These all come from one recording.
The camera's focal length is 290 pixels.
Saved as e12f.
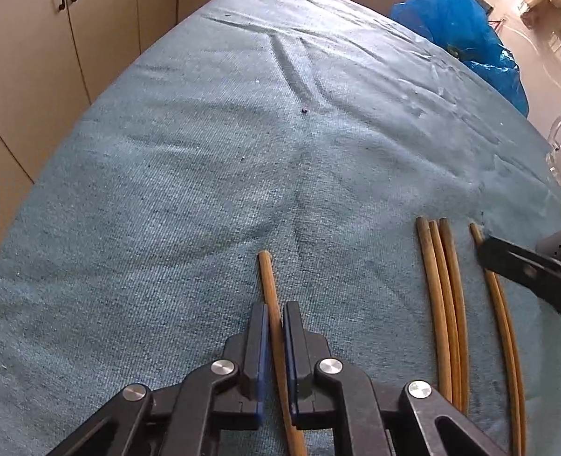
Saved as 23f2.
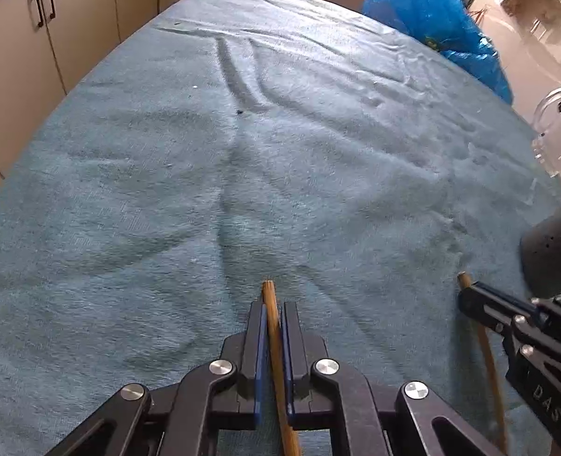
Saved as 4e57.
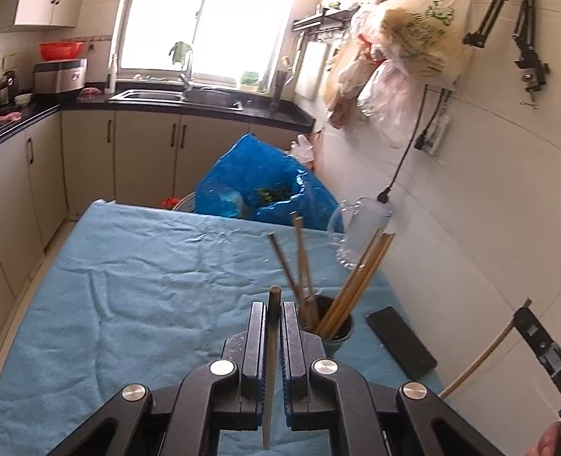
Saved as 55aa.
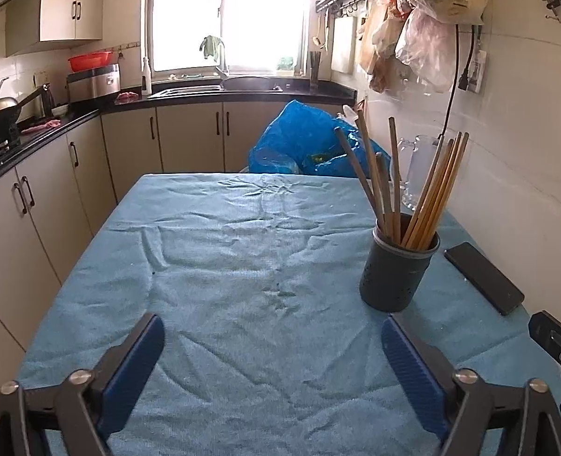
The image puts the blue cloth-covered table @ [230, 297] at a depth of 33.7 cm.
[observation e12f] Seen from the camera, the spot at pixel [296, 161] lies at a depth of 16.8 cm.
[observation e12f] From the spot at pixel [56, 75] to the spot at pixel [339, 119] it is 94.0 cm.
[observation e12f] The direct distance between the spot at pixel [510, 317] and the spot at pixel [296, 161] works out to 20.1 cm.
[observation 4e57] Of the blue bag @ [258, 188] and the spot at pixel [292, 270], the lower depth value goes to the spot at pixel [292, 270].
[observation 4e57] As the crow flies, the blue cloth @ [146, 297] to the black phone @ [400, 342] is 45.3 cm.
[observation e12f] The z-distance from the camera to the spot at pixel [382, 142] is 19.8 cm.
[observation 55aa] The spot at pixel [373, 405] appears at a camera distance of 22.6 cm.
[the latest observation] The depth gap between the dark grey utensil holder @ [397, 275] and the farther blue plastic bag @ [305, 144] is 58.7 cm.
